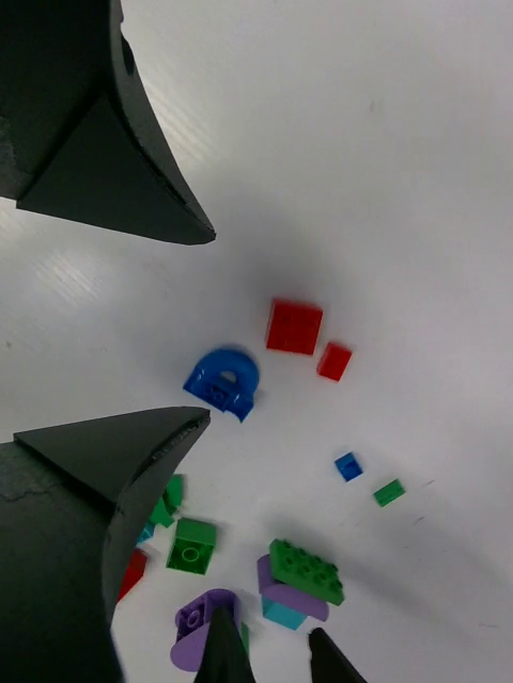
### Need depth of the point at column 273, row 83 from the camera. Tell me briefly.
The depth is 24.4 centimetres.

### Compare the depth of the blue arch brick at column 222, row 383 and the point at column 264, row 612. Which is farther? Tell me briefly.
the point at column 264, row 612

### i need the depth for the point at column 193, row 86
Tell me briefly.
Close to 24.2 centimetres.

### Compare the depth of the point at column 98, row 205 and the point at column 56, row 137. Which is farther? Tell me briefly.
The point at column 98, row 205 is more distant.

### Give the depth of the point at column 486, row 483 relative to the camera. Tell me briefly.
Close to 33.8 centimetres.

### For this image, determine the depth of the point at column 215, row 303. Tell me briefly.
Maybe 28.1 centimetres.

